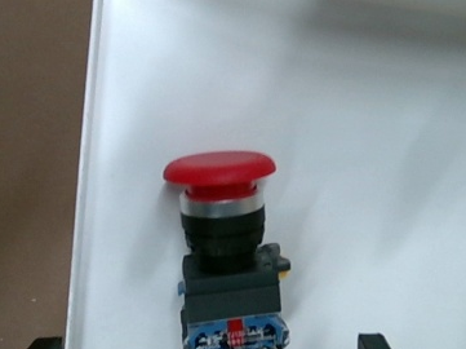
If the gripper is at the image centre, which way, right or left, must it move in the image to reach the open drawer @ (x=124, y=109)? Left
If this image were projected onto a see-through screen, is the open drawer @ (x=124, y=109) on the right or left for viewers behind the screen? Right
